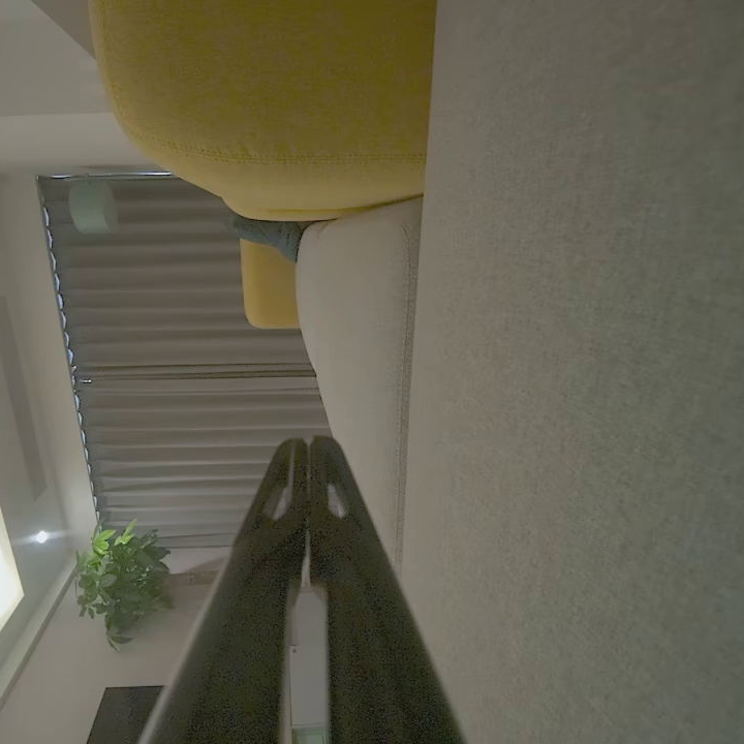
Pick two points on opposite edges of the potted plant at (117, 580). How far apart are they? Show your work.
Actual size ≈ 73.6 cm
Endpoints: (79, 611), (161, 546)
Apparent size = sqrt((161 - 79)^2 + (611 - 546)^2) = 105 px
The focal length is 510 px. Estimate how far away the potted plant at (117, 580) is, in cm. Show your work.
Distance from the camera = focal length * actual size / apparent size = 510 * 73.6 / 105 = 357.5 cm
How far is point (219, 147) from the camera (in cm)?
50.9
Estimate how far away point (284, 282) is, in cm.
284.9
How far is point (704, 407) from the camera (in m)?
0.135
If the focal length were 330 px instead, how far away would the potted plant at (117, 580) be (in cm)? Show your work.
Distance from the camera = focal length * actual size / apparent size = 330 * 73.6 / 105 = 231.3 cm
